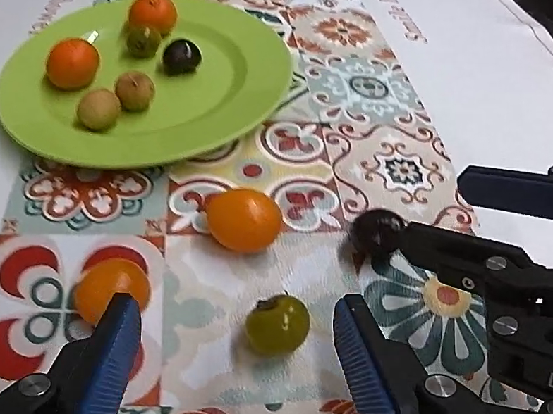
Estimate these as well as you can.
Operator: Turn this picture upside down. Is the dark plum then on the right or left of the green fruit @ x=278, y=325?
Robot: left
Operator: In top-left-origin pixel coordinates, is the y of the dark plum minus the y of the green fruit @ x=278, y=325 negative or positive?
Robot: negative
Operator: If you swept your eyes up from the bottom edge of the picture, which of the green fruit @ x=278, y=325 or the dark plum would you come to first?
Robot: the green fruit
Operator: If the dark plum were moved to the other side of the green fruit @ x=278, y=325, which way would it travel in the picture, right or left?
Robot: left
